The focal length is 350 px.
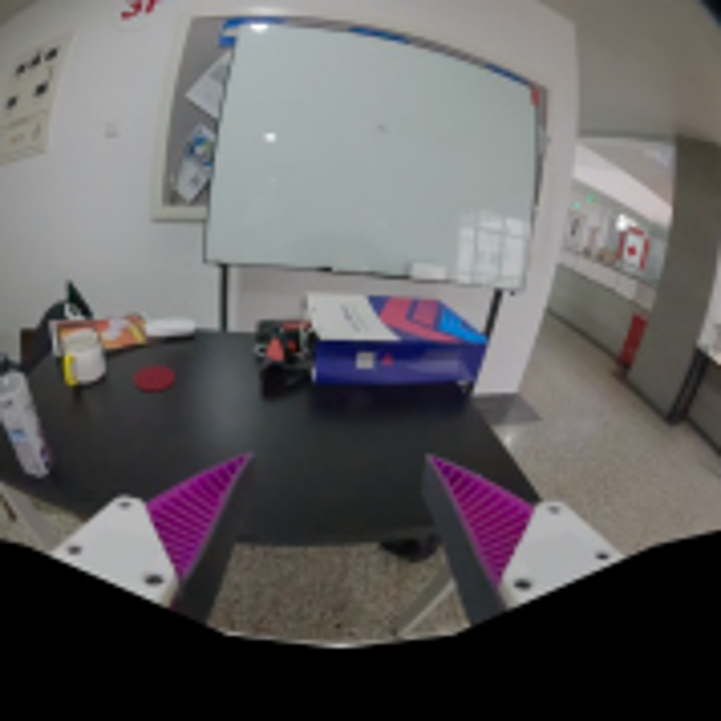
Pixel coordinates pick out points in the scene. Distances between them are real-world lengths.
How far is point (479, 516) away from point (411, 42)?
1.492 meters

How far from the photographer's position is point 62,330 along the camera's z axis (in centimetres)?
68.0

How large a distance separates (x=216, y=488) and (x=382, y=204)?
1.127 m

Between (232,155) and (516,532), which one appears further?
(232,155)

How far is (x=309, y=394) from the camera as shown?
0.697 metres

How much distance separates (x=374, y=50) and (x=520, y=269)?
100.5 centimetres

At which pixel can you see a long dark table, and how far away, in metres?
(232, 435), 0.550 metres

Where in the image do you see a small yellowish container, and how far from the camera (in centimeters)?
[78,354], 51.7 centimeters

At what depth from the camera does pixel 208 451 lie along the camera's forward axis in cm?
50.5

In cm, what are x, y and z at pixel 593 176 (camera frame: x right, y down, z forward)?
(284.8, -209.4, 309.5)

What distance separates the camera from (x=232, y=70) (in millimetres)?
816

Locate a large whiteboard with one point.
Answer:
(370, 151)

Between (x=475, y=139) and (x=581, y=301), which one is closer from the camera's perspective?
(x=475, y=139)

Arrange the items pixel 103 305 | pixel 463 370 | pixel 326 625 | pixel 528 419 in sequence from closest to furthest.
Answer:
pixel 463 370 < pixel 326 625 < pixel 103 305 < pixel 528 419

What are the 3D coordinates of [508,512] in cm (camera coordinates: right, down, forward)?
(5.2, 5.4, 10.7)

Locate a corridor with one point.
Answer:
(658, 301)

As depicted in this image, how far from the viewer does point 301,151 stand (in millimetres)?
978

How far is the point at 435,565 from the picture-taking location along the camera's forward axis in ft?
3.854

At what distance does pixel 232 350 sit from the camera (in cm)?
80.3

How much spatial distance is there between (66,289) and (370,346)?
1.002 m

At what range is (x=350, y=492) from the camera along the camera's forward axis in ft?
1.610
